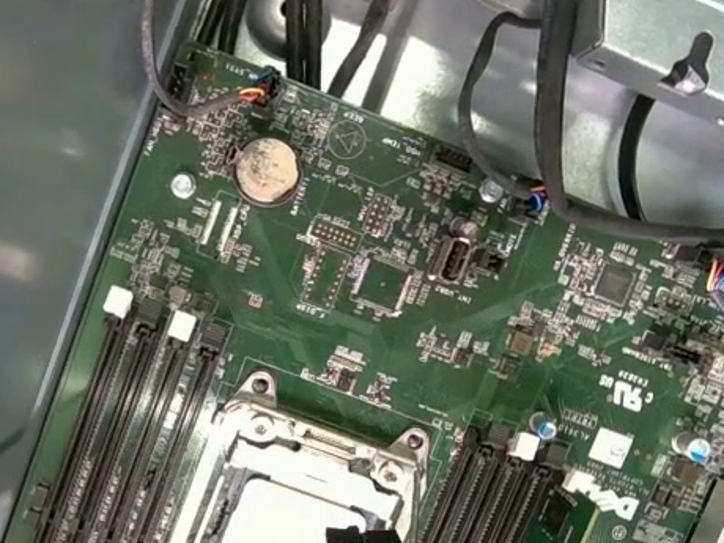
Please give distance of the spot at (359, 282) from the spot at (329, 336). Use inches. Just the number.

0.8

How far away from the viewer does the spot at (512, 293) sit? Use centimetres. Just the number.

21.3

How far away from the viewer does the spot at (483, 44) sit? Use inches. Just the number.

8.5

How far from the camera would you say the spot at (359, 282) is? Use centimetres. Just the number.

20.8

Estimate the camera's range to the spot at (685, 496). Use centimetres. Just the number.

22.2

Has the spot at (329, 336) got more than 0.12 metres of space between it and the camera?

Yes

